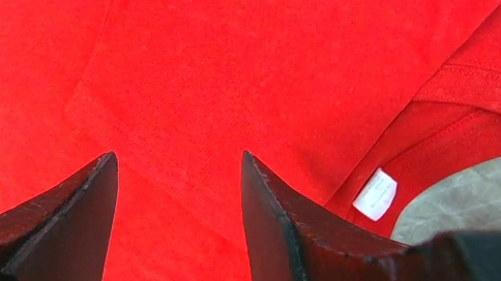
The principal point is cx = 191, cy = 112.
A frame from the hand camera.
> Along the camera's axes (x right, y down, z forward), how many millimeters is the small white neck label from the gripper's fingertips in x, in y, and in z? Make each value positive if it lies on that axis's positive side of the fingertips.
[109, 30, 80]
